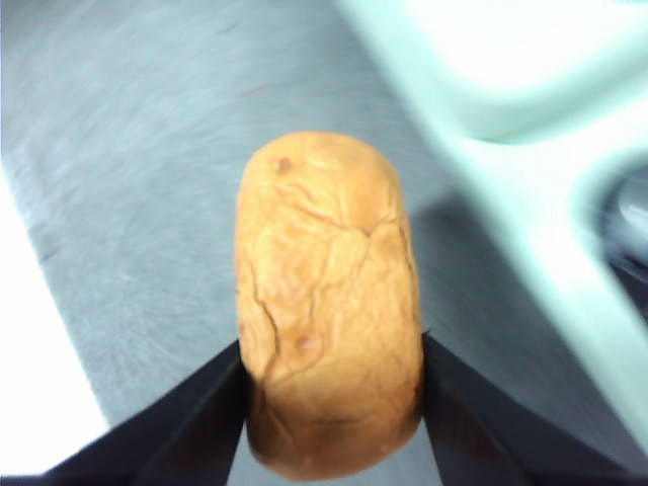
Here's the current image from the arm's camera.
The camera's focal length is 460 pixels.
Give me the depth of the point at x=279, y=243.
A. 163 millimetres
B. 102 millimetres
B
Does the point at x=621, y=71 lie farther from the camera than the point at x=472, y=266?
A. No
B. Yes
A
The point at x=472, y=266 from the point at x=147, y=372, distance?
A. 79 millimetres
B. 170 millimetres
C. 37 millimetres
B
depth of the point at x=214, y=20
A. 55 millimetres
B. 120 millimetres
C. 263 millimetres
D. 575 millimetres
C
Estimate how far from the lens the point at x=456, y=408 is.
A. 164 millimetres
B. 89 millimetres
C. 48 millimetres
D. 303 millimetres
B
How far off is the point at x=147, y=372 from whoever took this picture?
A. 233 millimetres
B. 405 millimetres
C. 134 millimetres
A
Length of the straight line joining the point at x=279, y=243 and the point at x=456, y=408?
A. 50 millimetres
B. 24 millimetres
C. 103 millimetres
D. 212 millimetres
A
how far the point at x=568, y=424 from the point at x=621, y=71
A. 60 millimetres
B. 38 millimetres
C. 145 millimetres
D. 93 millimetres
C
